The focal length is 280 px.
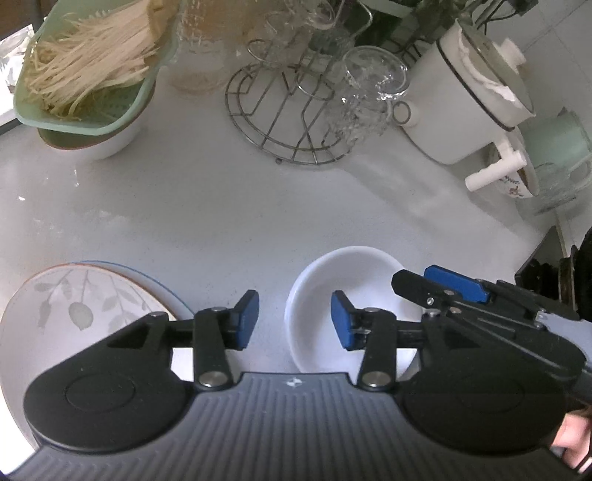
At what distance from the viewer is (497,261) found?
1.288 feet

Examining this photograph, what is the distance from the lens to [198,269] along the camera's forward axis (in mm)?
228

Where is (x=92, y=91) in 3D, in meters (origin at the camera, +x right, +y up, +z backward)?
(-0.144, 0.100, -0.137)

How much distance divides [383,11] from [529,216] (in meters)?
0.54

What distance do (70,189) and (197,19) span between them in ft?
0.69

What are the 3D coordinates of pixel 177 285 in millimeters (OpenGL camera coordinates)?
(-101, -43, -217)

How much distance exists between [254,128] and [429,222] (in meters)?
0.25

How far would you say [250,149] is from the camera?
0.914 ft

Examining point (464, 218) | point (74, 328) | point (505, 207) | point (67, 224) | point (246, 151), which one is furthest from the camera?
point (505, 207)

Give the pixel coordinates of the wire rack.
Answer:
(289,122)

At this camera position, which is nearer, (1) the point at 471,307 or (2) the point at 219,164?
(1) the point at 471,307

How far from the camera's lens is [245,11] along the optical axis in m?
0.21

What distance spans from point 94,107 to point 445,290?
274 mm

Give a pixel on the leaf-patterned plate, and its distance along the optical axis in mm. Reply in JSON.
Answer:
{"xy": [74, 307], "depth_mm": 159}

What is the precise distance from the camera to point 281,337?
235mm

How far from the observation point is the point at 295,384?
0.192 feet

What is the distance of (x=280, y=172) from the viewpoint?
0.28 meters

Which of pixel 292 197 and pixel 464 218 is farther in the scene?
pixel 464 218

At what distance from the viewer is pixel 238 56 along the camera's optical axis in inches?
10.33
